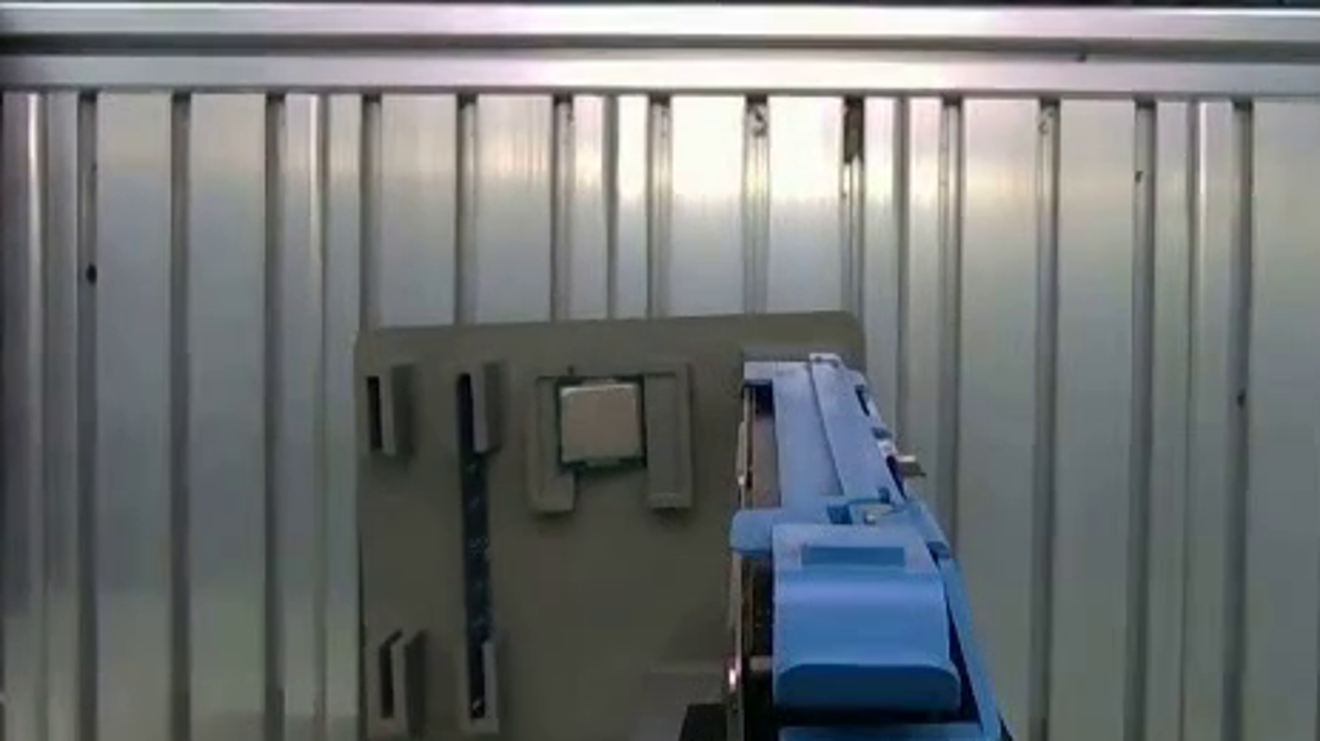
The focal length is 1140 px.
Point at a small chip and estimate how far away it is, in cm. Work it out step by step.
Location: (602, 423)
Endpoints: (601, 380), (601, 465)
Apparent span = 465 - 380 = 85 px
Actual span ≈ 3.4 cm
Depth = focal length * actual span / apparent span = 1140 * 3.4 / 85 = 45.6 cm
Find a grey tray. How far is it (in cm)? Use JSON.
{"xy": [429, 480], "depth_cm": 46.0}
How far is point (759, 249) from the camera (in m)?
0.470
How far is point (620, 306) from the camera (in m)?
0.467
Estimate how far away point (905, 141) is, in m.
0.468
